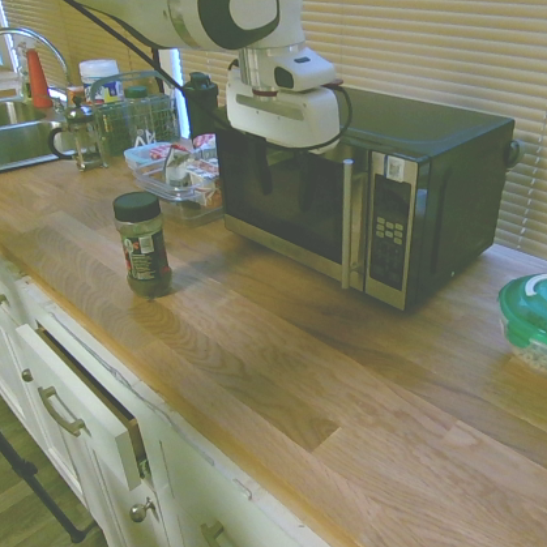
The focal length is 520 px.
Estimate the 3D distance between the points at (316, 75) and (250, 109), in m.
0.14
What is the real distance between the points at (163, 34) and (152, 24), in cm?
1.6
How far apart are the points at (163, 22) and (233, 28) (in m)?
0.09
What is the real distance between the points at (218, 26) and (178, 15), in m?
0.05
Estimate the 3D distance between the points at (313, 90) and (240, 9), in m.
0.13
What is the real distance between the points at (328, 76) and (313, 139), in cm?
7.5
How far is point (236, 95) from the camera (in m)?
0.73
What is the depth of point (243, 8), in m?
0.54
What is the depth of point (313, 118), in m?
0.62
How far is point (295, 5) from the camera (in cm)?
61.3
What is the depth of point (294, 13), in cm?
61.7
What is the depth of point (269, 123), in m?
0.70
